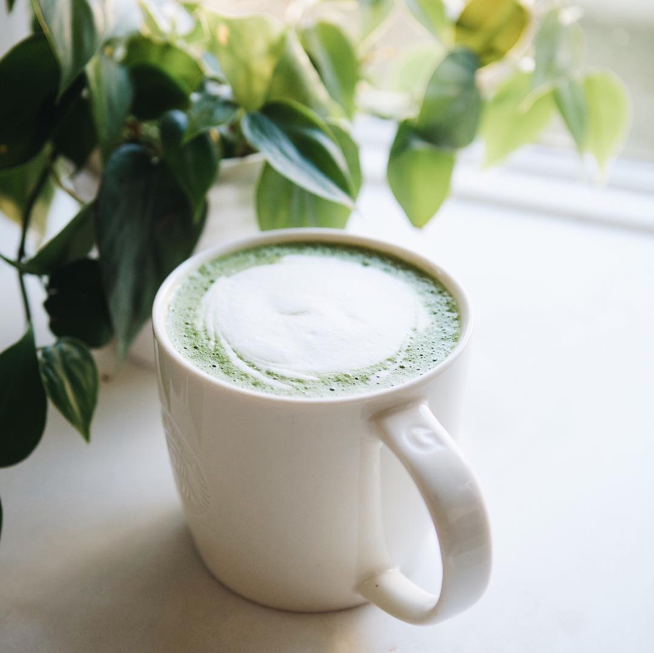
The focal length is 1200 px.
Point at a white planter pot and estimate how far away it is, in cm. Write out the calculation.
Location: (215, 229)
Opposite edges: (137, 362), (259, 156)
Span in pixels = √((259 − 137)² + (362 − 156)²) = 239 px
Physical span ≈ 8.7 cm
Distance from the camera = focal length × physical span / span in pixels = 1200 × 8.7 / 239 = 43.7 cm
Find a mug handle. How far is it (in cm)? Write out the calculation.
Location: (444, 514)
Opposite edges: (423, 402), (442, 620)
Span in pixels = √((442 − 423)² + (620 − 402)²) = 219 px
Physical span ≈ 5.7 cm
Distance from the camera = focal length × physical span / span in pixels = 1200 × 5.7 / 219 = 31.2 cm
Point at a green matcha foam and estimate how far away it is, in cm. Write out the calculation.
Location: (312, 319)
Opposite edges: (169, 315), (459, 323)
Span in pixels = √((459 − 169)² + (323 − 315)²) = 290 px
Physical span ≈ 8.7 cm
Distance from the camera = focal length × physical span / span in pixels = 1200 × 8.7 / 290 = 36.0 cm
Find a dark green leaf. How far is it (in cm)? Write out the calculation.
Location: (139, 234)
Opposite edges: (123, 356), (145, 149)
Span in pixels = √((145 − 123)² + (356 − 149)²) = 208 px
Physical span ≈ 7.1 cm
Distance from the camera = focal length × physical span / span in pixels = 1200 × 7.1 / 208 = 41.0 cm
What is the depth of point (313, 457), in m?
0.325
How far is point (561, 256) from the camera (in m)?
0.545
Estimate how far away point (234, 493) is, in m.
0.337
